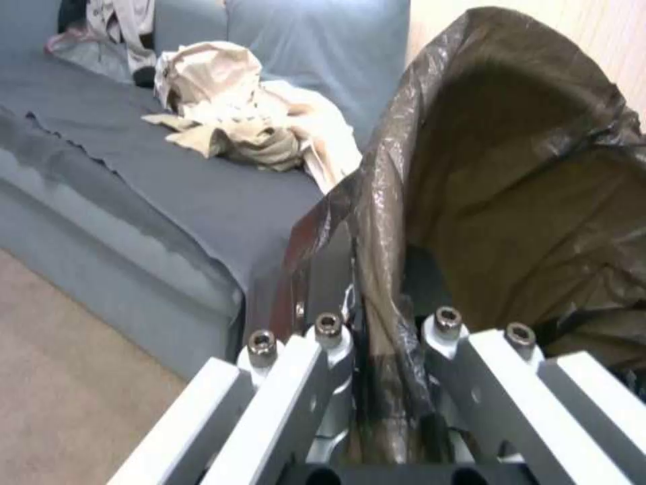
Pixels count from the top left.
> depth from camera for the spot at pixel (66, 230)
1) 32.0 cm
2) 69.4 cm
2
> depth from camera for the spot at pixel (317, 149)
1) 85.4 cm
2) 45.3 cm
1
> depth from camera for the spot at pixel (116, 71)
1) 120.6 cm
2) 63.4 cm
1
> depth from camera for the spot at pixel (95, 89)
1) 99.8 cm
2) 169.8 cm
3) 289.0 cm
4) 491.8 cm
1
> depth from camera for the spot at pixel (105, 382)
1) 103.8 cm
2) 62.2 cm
2
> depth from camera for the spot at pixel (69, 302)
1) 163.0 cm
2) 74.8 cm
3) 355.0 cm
2
